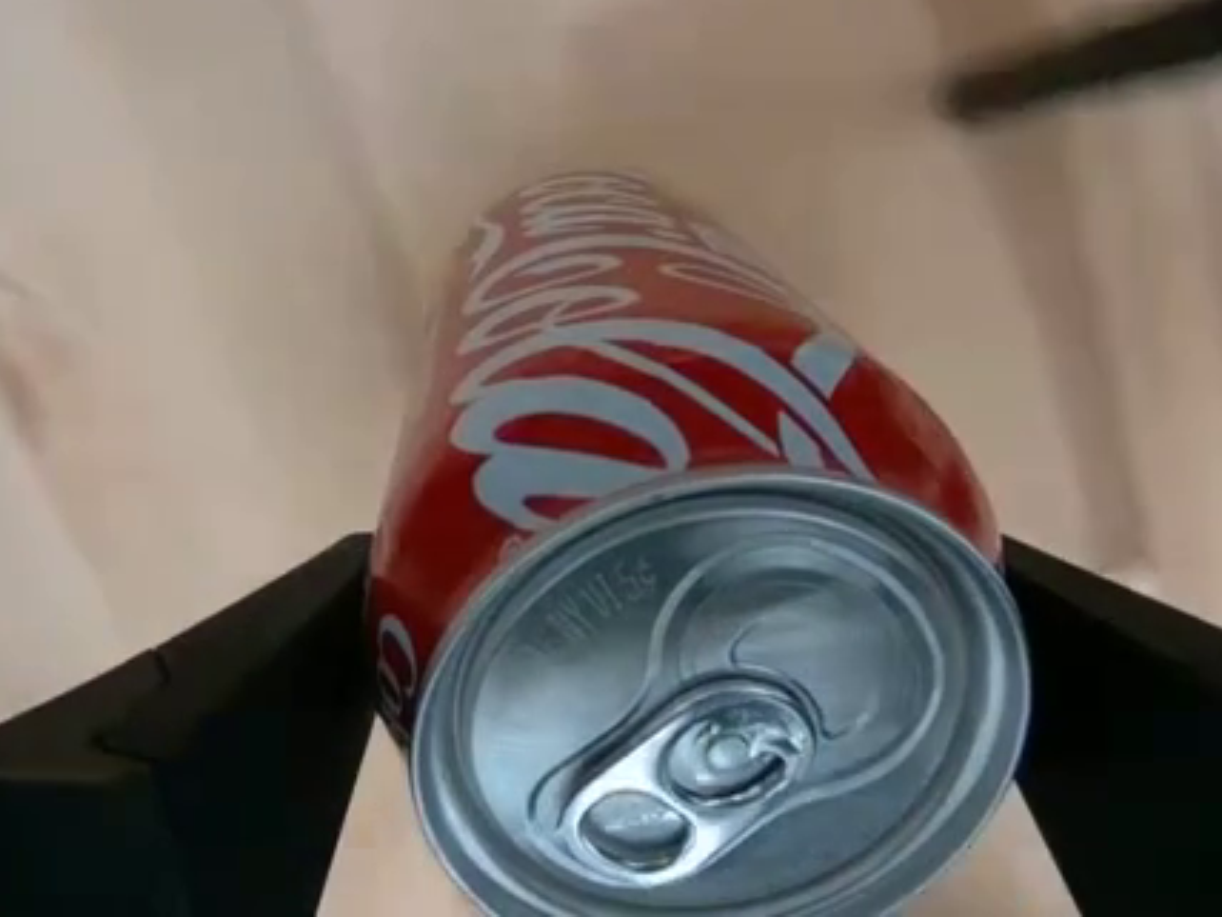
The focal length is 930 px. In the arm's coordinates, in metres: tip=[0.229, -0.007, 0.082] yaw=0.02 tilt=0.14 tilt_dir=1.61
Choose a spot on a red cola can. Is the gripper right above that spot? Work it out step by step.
Red cola can: at (689, 547)
Going straight down, the gripper lands at: (691, 567)
Offset right in the picture ≈ -0.004 m
Offset up in the picture ≈ 0.016 m
Picture right, in the arm's axes = (cos(yaw), sin(yaw)) = (cos(0.02), sin(0.02)) = (1.000, 0.020)
Picture up, in the arm's axes = (-sin(yaw), cos(yaw)) = (-0.020, 1.000)
Move = offset right · picture right + offset up · picture up = -0.004 · (1.000, 0.020) + 0.016 · (-0.020, 1.000) = (-0.004, 0.016) m
New position = tip + move = (0.229, -0.007) + (-0.004, 0.016) = (0.225, 0.009) m
Distance to move = √((-0.004)² + 0.016²) = 0.016 m
Lined up (within 0.02 m)? 0.016 < 0.02, so yes
